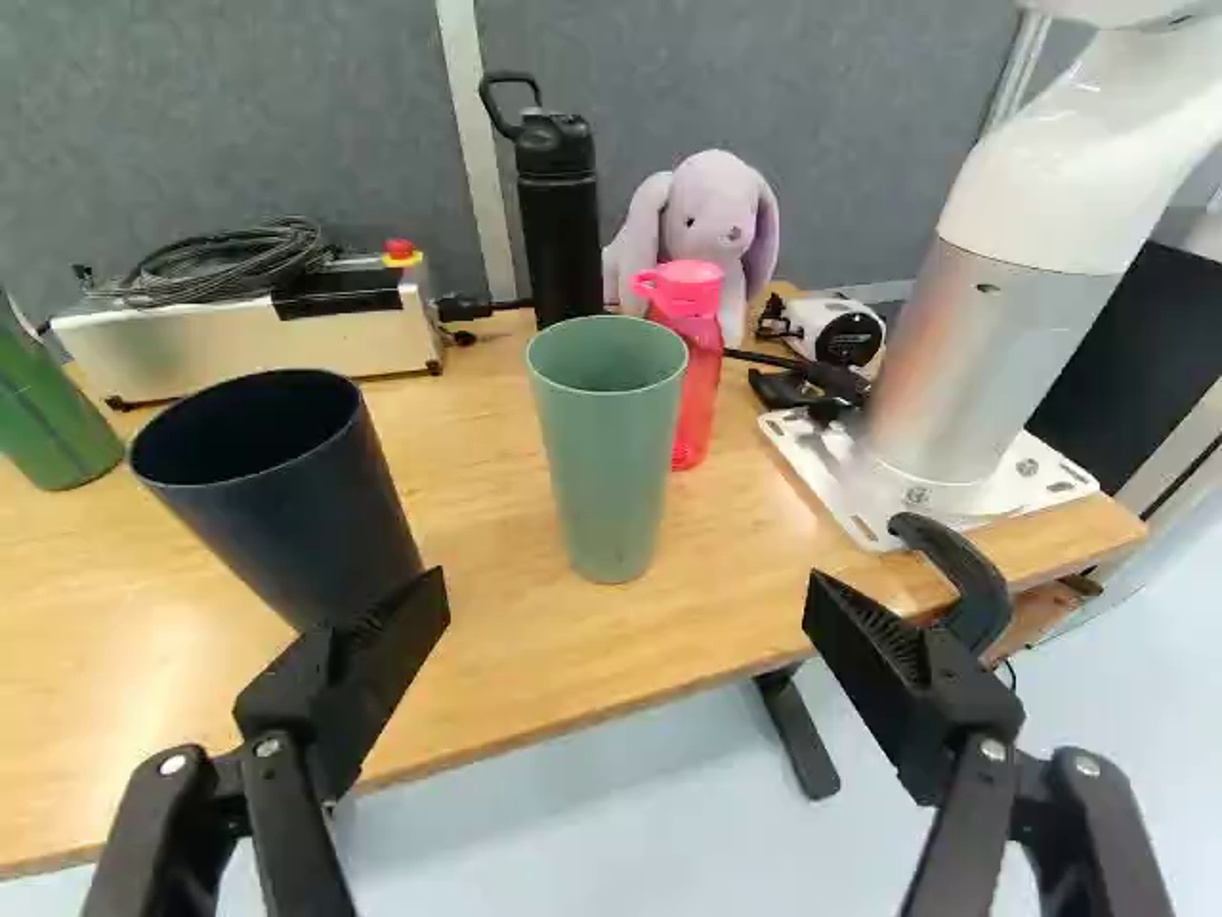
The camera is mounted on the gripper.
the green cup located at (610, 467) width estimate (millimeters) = 72
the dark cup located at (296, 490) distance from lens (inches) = 7.1
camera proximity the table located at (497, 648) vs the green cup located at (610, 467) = green cup
